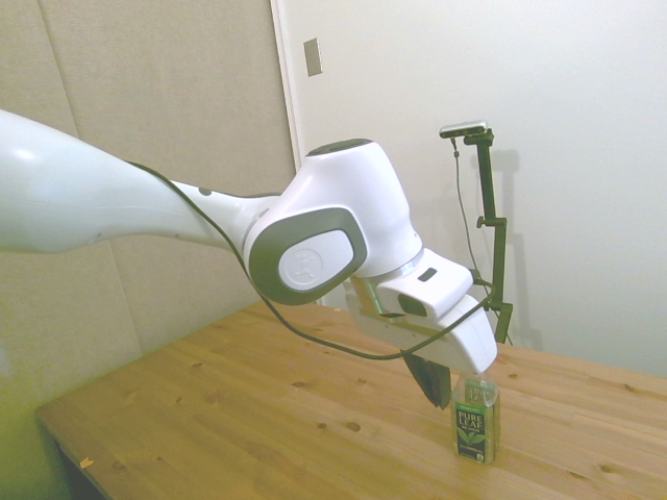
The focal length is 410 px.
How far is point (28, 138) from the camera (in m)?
0.29
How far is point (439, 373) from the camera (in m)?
0.47
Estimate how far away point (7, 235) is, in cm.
29.2
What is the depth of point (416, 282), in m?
0.39
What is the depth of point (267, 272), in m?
0.35
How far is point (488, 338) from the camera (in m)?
0.39
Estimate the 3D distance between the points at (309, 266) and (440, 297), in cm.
12.4
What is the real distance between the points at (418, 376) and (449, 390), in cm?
4.0
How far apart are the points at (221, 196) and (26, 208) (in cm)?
19.1
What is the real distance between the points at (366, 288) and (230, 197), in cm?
18.4
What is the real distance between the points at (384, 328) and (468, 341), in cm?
12.9
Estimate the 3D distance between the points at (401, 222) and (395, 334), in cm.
15.1
